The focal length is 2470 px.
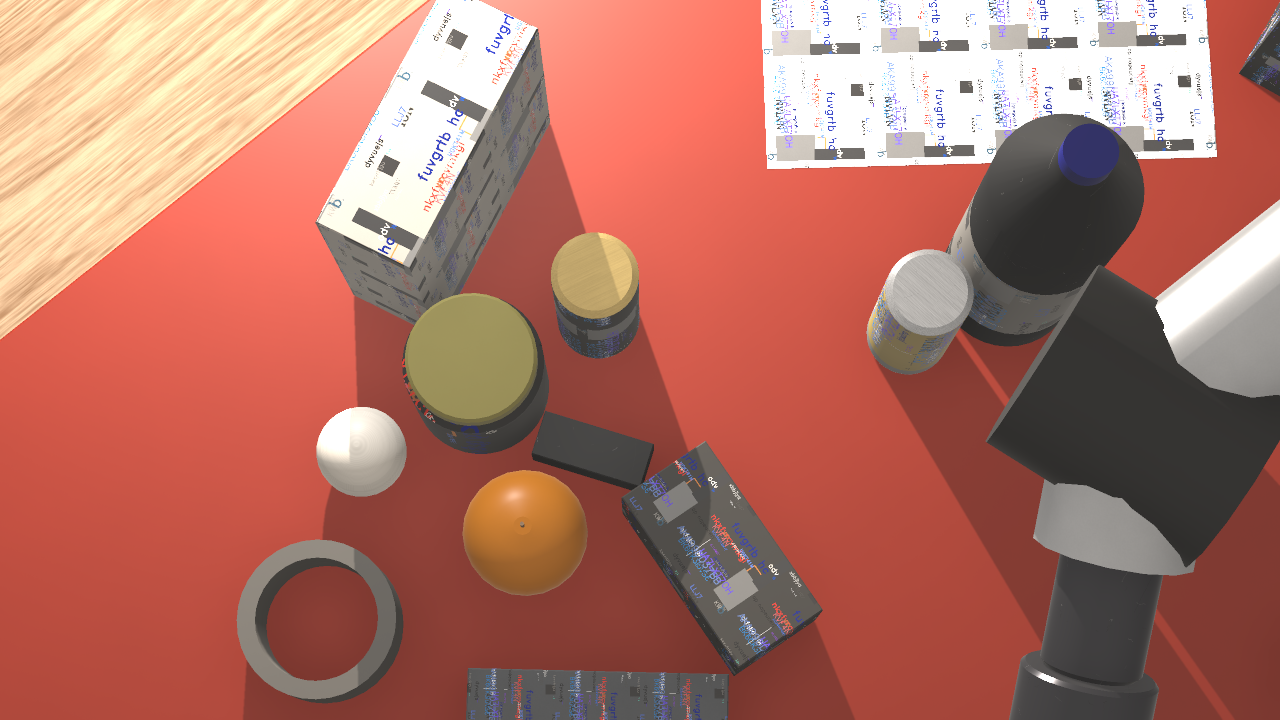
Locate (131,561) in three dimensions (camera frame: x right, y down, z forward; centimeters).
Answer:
(-32.5, 12.9, 158.3)

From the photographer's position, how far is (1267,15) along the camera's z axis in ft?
5.42

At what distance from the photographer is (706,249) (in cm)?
162.1

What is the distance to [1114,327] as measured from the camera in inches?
46.57

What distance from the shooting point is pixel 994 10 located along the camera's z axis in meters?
1.65

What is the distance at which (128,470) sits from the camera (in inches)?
62.75

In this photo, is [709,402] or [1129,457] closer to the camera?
[1129,457]

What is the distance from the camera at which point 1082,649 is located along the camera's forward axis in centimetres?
122.1

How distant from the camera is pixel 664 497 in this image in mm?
1513

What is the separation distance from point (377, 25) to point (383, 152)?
3.063 ft

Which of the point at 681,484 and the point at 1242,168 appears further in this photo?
the point at 1242,168

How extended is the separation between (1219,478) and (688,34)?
60.2cm

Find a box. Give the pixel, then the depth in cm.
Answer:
(720, 558), 150.6 cm

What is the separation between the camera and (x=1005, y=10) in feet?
5.42

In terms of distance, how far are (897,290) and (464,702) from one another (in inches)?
14.96

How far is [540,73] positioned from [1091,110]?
0.38 meters

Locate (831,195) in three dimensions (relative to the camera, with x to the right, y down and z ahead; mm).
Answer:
(126, -108, 1628)

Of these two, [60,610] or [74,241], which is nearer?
[60,610]
